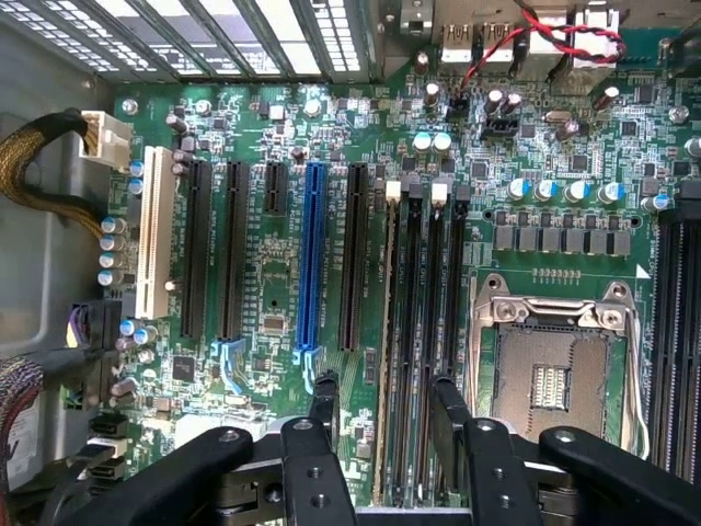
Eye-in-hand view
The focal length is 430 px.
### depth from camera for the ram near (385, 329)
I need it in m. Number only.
0.208

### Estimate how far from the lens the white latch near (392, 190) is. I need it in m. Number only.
0.193

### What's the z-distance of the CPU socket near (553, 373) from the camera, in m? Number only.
0.200

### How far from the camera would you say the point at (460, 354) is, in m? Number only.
0.205

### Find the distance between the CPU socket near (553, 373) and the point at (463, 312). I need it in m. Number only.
0.049

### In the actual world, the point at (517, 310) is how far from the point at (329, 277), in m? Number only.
0.091

